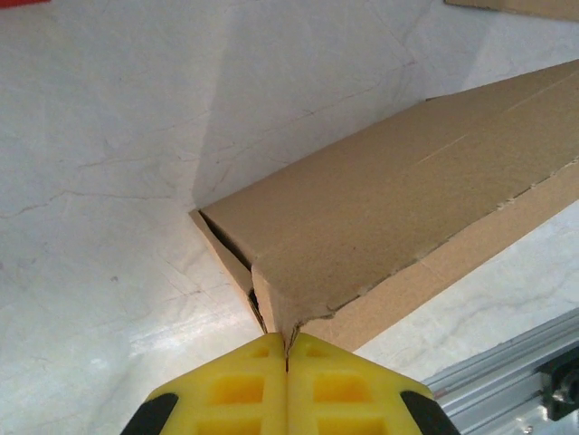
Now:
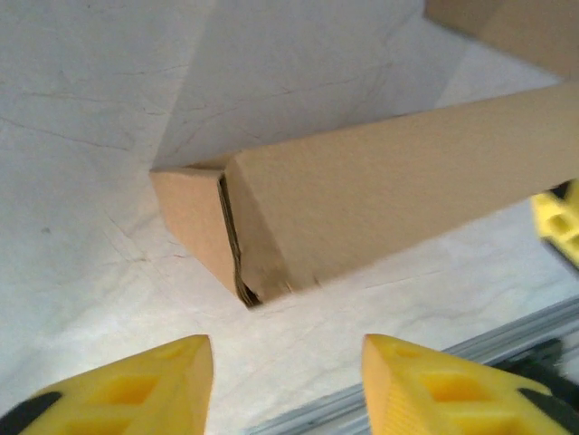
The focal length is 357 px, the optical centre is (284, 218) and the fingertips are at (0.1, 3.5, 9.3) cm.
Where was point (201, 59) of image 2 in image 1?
[223, 101]
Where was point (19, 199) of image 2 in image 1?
[89, 257]
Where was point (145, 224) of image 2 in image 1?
[195, 260]
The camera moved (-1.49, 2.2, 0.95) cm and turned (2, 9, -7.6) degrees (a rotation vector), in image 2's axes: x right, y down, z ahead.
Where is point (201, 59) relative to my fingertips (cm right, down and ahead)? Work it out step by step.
In image 1: (223, 101)
Lens distortion: small
Without the rotation = (223, 101) rotated by (-2, -9, 7.6) degrees = (180, 100)
Shift in y = 100 − 59 = 41 px
Pixels from centre = 100 − 218 = -118 px
Depth = (focal length × move down − pixels from centre × move ahead) ÷ shift = (357 × 2.2 − (-118) × 0.95) ÷ 41 = (785.4 − (-112.1)) ÷ 41 = 897.5 ÷ 41 = 21.9 cm
Right of the camera = (x − centre x) × depth ÷ focal length = (201 − 284) × 21.9 ÷ 357 = -5.1 cm
Down from the camera = (y − centre y) × depth ÷ focal length = (59 − 218) × 21.9 ÷ 357 = -9.8 cm
From the fingertips = (right, down, depth) − fingertips = (-5.1, -9.8, 21.9) − (0.1, 3.5, 9.3) = (-5.2, -13.3, 12.6) cm
If I closed now, would that point be between the fingertips? no
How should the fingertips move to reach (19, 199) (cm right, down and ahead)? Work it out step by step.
In image 1: (89, 257)
Lens distortion: small
Without the rotation = (89, 257) rotated by (-2, -9, 7.6) degrees = (3, 241)
Shift in y = 241 − 199 = 42 px
Pixels from centre = 241 − 218 = 23 px
Depth = (focal length × move down − pixels from centre × move ahead) ÷ shift = (357 × 2.2 − 23 × 0.95) ÷ 42 = (785.4 − 21.85) ÷ 42 = 763.55 ÷ 42 = 18.2 cm
Right of the camera ≈ -13.7 cm
Down from the camera ≈ -1.0 cm
From the fingertips = (right, down, depth) − fingertips = (-13.7, -1.0, 18.2) − (0.1, 3.5, 9.3) = (-13.8, -4.5, 8.9) cm
If I closed now, would that point be between the fingertips? no
